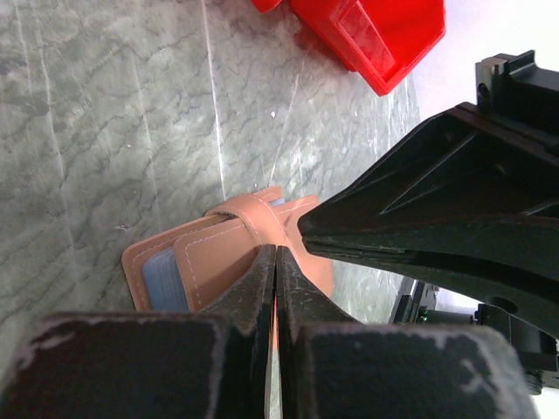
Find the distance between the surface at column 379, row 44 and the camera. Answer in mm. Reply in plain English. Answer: Maybe 248 millimeters.
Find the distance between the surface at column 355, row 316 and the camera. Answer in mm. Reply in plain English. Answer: Maybe 294 millimeters.
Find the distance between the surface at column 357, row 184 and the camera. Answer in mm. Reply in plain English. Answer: Maybe 150 millimeters.
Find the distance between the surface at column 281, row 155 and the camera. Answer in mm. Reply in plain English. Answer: Maybe 213 millimeters.
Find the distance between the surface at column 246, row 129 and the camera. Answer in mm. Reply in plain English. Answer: Maybe 186 millimeters.
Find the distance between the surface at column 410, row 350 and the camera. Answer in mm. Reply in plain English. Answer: Maybe 32 millimeters.
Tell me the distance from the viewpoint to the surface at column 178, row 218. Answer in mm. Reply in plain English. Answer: I'd say 146 millimeters.
